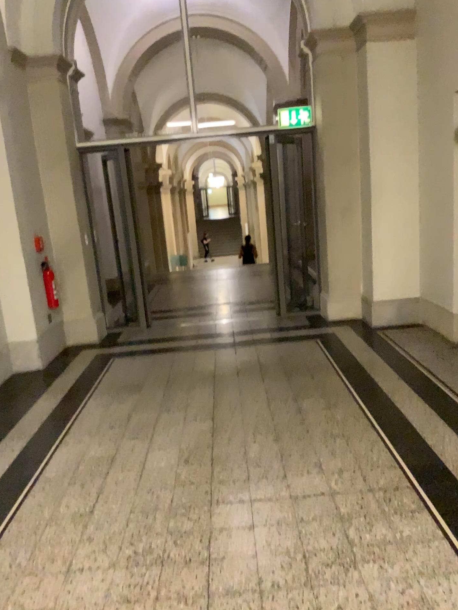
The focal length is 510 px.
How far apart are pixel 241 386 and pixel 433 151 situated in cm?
277

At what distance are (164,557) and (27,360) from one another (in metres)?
3.26

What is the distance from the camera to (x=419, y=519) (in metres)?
2.33

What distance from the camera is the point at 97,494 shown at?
9.06 ft

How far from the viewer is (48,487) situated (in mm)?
2877

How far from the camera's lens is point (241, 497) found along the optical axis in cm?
263

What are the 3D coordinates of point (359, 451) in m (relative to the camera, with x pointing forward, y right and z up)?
(2.96, 0.75, -0.84)

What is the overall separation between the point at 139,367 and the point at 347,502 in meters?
2.77

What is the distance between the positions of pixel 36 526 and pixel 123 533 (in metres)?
0.46

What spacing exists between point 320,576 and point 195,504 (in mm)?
770

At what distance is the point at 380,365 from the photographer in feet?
14.3

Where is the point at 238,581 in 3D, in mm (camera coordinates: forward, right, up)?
(2072, 39, -1106)

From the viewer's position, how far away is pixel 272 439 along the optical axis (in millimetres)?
3205

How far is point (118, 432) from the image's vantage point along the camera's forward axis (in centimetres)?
350

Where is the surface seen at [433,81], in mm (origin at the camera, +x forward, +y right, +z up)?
(4544, 1815, 1983)

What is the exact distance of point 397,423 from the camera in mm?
3264

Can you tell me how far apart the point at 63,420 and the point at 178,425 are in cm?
90

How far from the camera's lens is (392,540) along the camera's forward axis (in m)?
2.21
